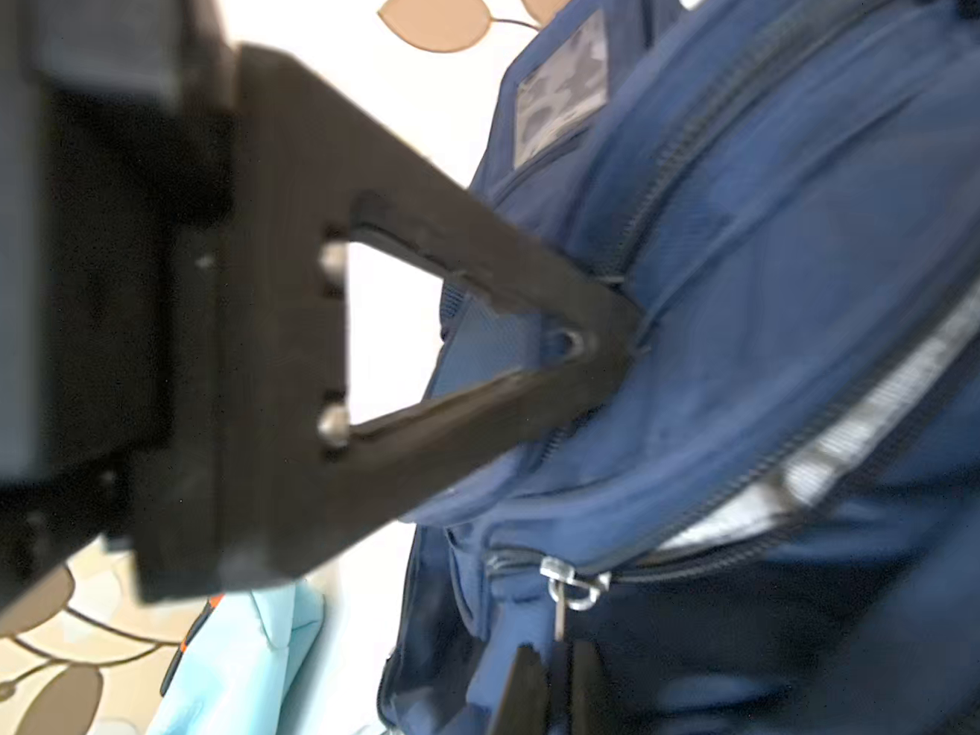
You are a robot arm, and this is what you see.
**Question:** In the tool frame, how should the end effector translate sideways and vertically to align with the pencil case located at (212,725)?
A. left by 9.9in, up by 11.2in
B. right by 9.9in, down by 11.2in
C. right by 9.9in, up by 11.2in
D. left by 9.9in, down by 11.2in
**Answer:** D.

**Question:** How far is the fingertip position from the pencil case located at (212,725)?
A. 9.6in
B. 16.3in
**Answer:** B.

